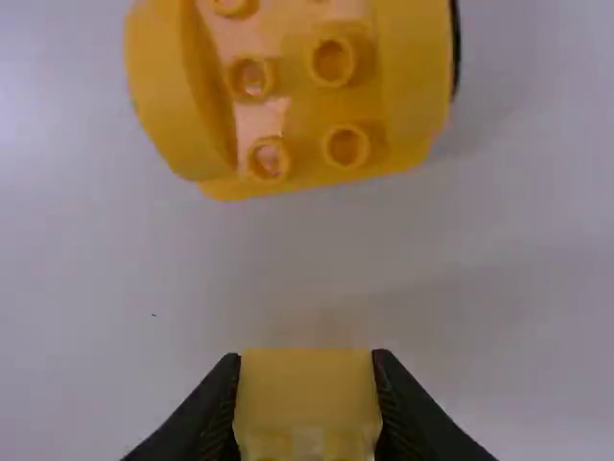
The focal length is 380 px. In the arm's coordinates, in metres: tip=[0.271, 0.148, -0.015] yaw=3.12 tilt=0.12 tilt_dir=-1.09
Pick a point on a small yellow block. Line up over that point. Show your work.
Small yellow block: at (307, 399)
Where the gripper would land: (310, 373)
Error right in the picture ≈ 0.000 m
Error up in the picture ≈ 0.005 m, after correcting for the viewing angle (in raw pixels, the point is below the landing spot)
Picture right, in the arm's axes = (cos(yaw), sin(yaw)) = (cos(3.12), sin(3.12)) = (-1.000, 0.022)
Picture up, in the arm's axes = (-sin(yaw), cos(yaw)) = (-0.022, -1.000)
Move = error right × picture right + error up × picture up = 0.000 × (-1.000, 0.022) + 0.005 × (-0.022, -1.000) = (0.000, -0.005) m
Target = tip + move = (0.271, 0.148) + (0.000, -0.005) = (0.271, 0.143) m
Distance to move = √(0.000² + (-0.005)²) = 0.005 m
Already lined up (within 0.02 m)? 0.005 < 0.02, so yes
